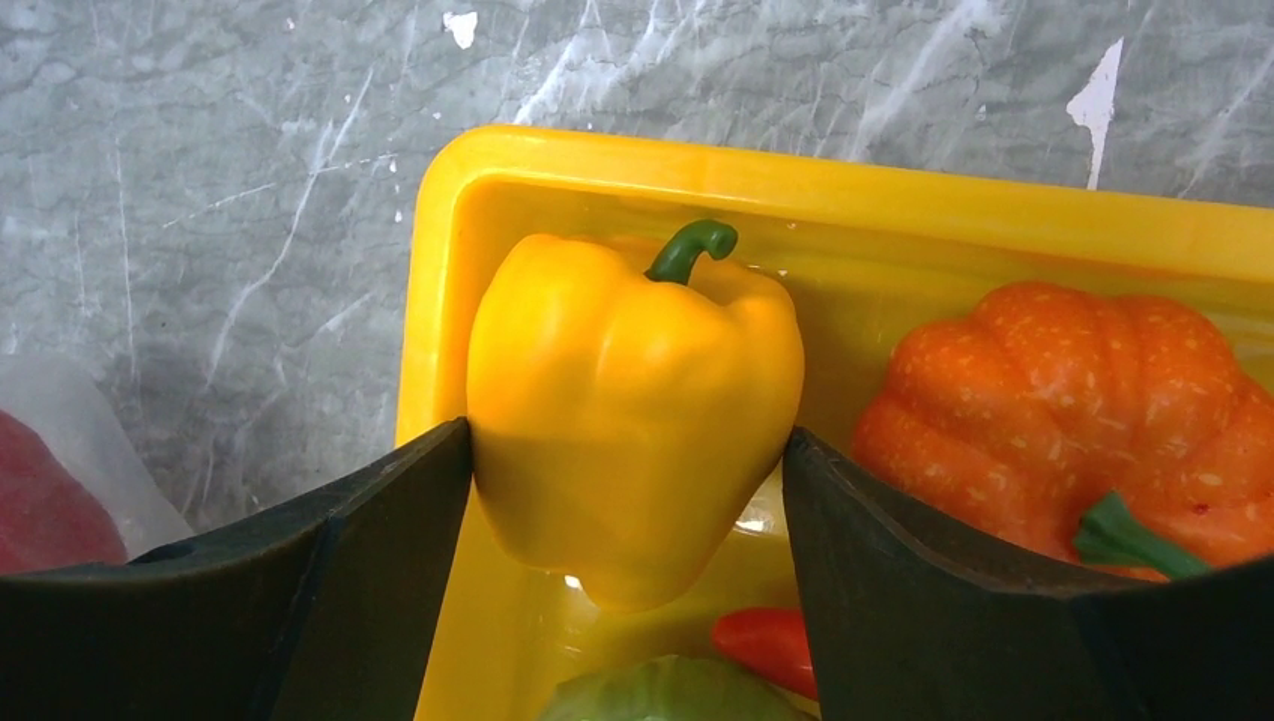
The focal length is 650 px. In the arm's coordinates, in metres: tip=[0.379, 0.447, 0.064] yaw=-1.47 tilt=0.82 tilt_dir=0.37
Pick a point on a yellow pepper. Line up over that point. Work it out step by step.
Yellow pepper: pixel (639, 367)
Going straight down, the gripper lands at: (623, 439)
Gap right in the image ≈ 0.011 m
Gap up in the image ≈ 0.020 m
Image right, in the arm's axes = (cos(yaw), sin(yaw)) = (cos(-1.47), sin(-1.47)) = (0.101, -0.995)
Image up, in the arm's axes = (-sin(yaw), cos(yaw)) = (0.995, 0.101)
Move = gap right × image right + gap up × image up = 0.011 × (0.101, -0.995) + 0.020 × (0.995, 0.101) = (0.021, -0.009) m
Target = tip + move = (0.379, 0.447) + (0.021, -0.009) = (0.400, 0.438) m
Length of the move = √(0.021² + (-0.009)²) = 0.023 m
Lined up before moving (within 0.02 m)? 0.023 ≥ 0.02, so no
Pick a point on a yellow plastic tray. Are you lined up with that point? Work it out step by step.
Yellow plastic tray: pixel (1023, 232)
Going straight down, the gripper lands at: (623, 439)
Gap right in the image ≈ 0.078 m
Gap up in the image ≈ 0.043 m
Image right, in the arm's axes = (cos(yaw), sin(yaw)) = (cos(-1.47), sin(-1.47)) = (0.101, -0.995)
Image up, in the arm's axes = (-sin(yaw), cos(yaw)) = (0.995, 0.101)
Move = gap right × image right + gap up × image up = 0.078 × (0.101, -0.995) + 0.043 × (0.995, 0.101) = (0.051, -0.073) m
Target = tip + move = (0.379, 0.447) + (0.051, -0.073) = (0.430, 0.374) m
Length of the move = √(0.051² + (-0.073)²) = 0.089 m
Lined up (within 0.02 m)? 0.089 ≥ 0.02, so no
